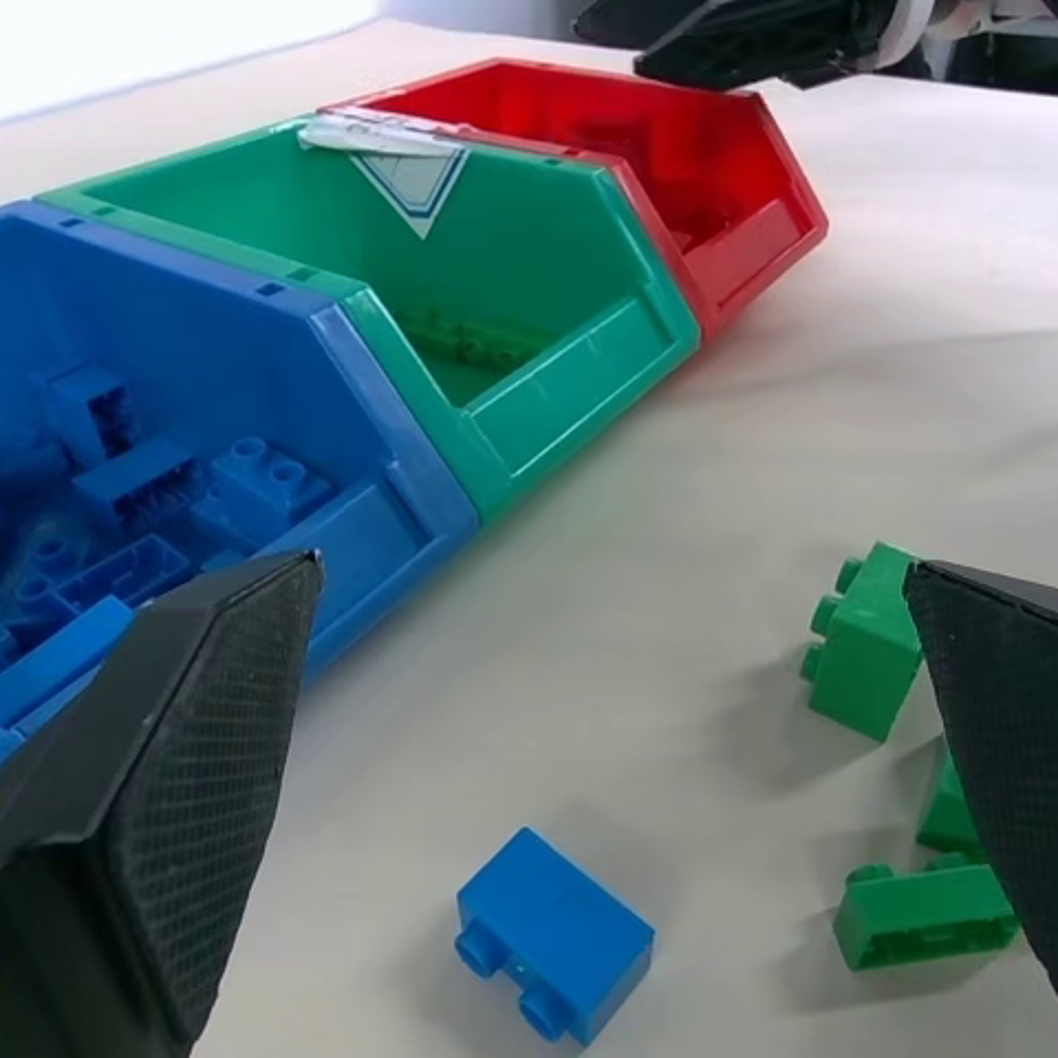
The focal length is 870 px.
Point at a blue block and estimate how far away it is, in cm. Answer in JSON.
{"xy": [556, 935], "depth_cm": 15.1}
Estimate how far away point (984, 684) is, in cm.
8.5
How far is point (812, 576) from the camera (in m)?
0.238
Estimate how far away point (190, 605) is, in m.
0.077
